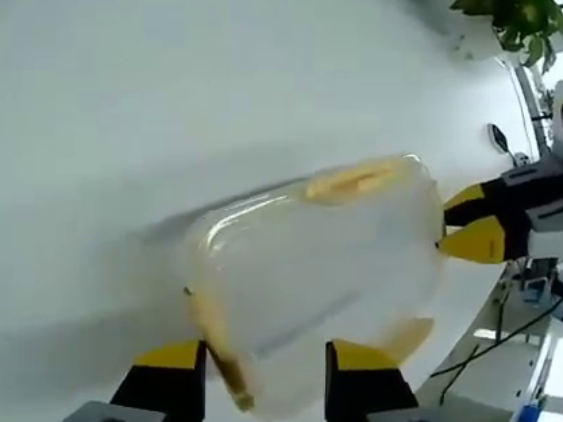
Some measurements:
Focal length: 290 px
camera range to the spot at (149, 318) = 6.1 in
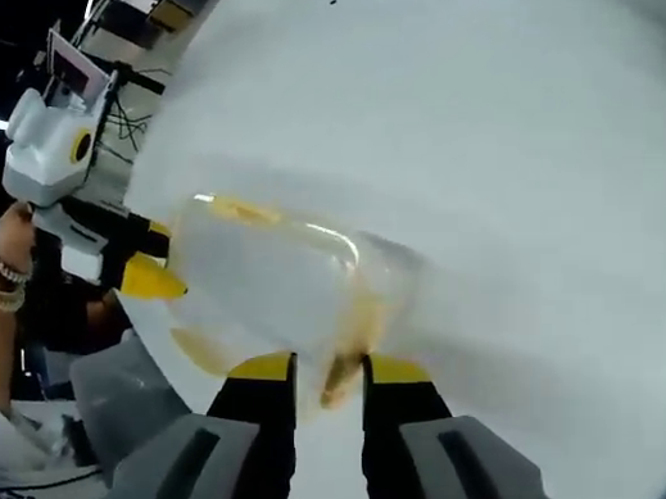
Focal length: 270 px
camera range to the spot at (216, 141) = 12.3 in
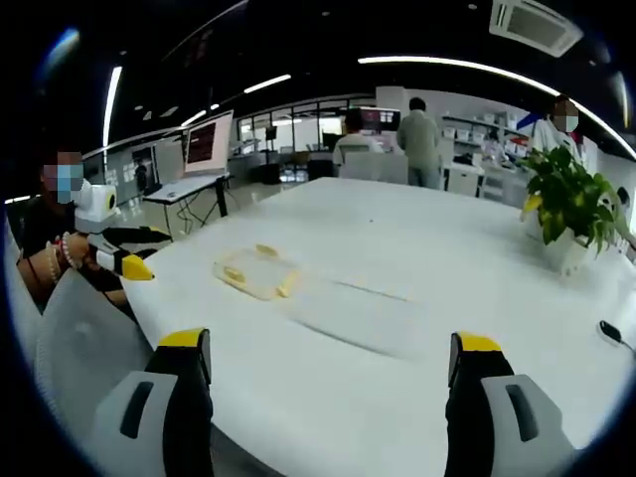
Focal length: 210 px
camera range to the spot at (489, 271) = 14.0 in
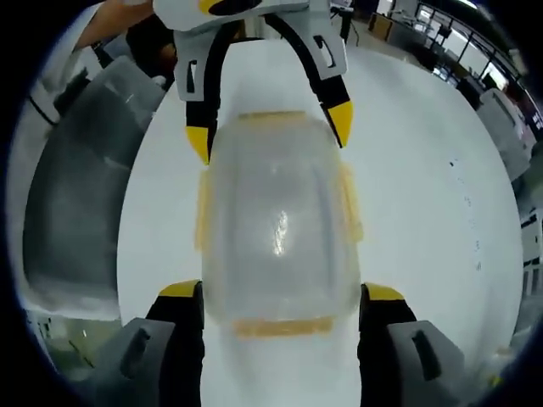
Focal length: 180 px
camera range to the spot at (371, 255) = 7.0 in
